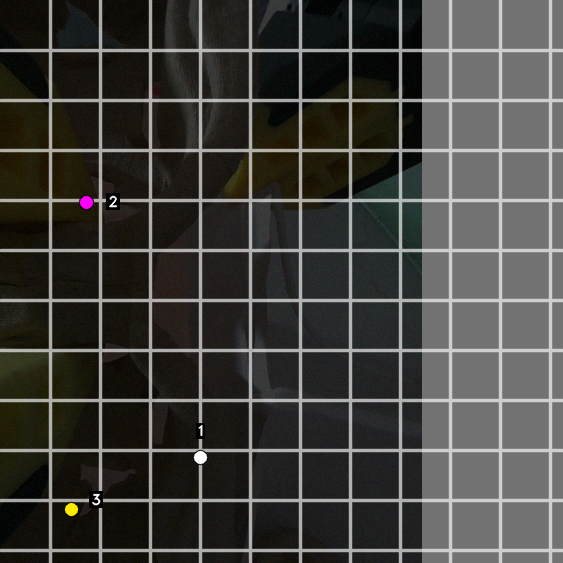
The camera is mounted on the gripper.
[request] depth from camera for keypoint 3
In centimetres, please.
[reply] 9.6
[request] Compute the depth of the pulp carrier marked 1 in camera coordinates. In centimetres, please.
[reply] 6.5
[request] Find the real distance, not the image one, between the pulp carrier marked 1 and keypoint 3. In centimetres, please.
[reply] 5.7
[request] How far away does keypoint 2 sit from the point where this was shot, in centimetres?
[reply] 8.0
